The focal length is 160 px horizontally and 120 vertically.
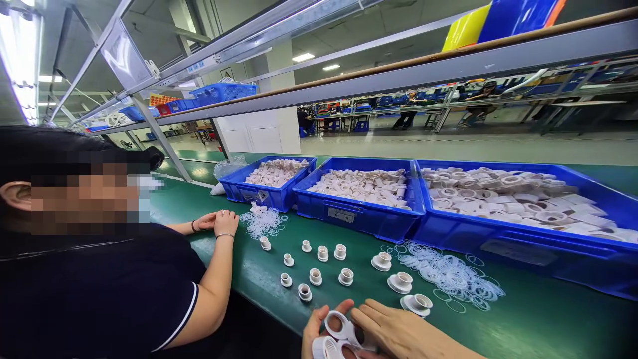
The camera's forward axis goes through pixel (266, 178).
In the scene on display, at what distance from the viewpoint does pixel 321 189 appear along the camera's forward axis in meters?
0.64

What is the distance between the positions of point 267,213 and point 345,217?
296 mm

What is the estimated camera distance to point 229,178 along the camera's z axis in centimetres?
79.8

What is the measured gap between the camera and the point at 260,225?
61.4 cm

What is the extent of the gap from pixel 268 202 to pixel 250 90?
29.13 inches

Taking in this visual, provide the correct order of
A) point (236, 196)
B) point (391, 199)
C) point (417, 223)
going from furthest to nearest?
point (236, 196) → point (391, 199) → point (417, 223)

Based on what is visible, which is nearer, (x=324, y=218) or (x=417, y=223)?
(x=417, y=223)

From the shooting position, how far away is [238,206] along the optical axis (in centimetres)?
84.5

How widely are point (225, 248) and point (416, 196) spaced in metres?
0.60

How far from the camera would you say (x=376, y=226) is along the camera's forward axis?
0.47 meters

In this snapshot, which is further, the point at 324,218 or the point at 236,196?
the point at 236,196

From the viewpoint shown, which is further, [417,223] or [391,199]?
[391,199]

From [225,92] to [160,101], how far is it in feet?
1.39

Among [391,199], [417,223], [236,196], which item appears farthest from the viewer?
[236,196]

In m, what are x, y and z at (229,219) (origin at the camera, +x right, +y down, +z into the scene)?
(-0.130, 0.193, 0.553)

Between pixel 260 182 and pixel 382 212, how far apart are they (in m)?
0.56

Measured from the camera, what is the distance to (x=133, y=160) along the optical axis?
373mm

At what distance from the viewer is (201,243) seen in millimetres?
611

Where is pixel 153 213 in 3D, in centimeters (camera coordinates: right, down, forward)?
(-59.2, 24.3, 82.1)

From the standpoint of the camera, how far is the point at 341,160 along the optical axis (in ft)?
2.91

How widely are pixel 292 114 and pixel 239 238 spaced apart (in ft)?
7.83

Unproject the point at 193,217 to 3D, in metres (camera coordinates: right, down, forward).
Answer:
(-0.366, 0.259, 0.785)

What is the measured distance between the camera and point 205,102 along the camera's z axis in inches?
29.97
